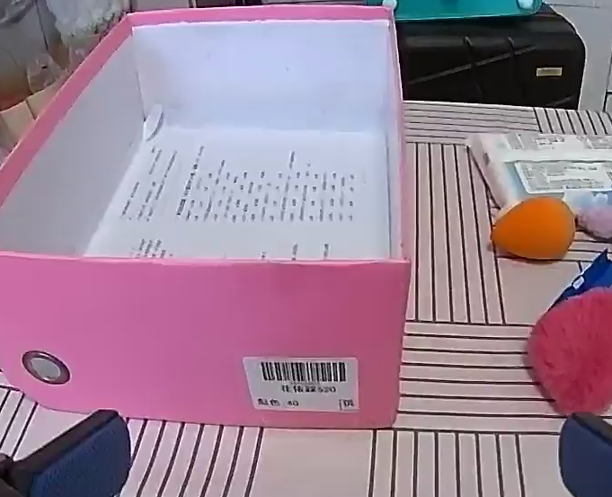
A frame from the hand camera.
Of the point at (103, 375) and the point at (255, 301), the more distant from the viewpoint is the point at (103, 375).
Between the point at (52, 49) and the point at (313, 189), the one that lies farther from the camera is the point at (52, 49).
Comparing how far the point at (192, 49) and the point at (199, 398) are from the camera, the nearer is the point at (199, 398).
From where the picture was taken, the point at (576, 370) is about 30.3 centimeters away.
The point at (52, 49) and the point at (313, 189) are 99.6 centimeters apart.
